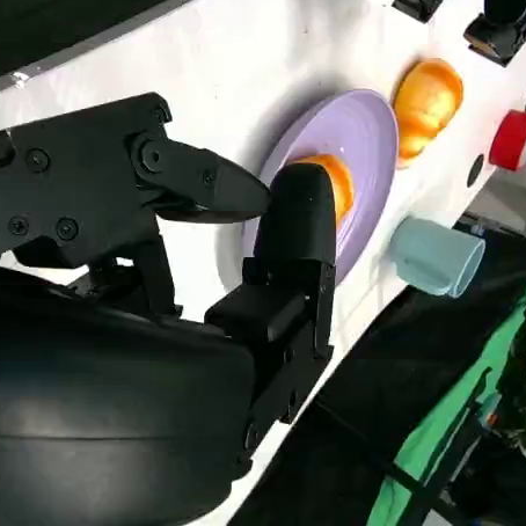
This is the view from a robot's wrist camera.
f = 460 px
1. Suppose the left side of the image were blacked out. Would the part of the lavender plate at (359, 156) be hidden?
no
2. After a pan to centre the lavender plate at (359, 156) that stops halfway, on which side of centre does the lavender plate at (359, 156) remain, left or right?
right
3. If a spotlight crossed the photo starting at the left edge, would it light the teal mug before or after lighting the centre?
after
